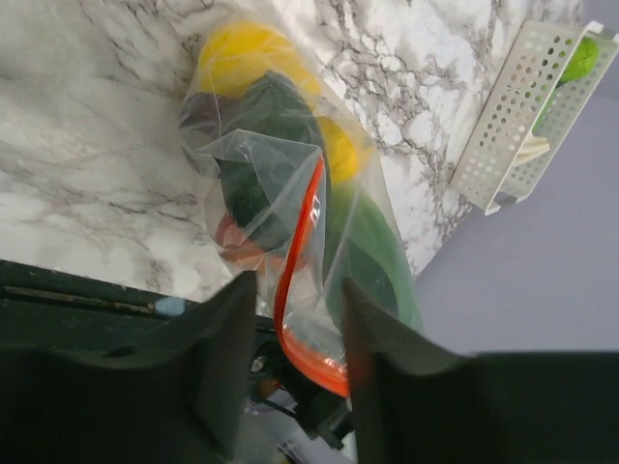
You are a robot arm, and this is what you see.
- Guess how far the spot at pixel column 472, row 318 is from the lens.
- Roughly 799 millimetres
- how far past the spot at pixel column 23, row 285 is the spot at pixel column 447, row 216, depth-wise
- Roughly 481 millimetres
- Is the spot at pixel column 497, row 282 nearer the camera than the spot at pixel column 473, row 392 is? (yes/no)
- No
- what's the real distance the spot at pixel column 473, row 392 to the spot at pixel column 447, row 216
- Roughly 773 millimetres
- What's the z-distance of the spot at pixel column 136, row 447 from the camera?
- Roughly 56 millimetres
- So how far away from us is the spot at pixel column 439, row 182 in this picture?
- Roughly 646 millimetres
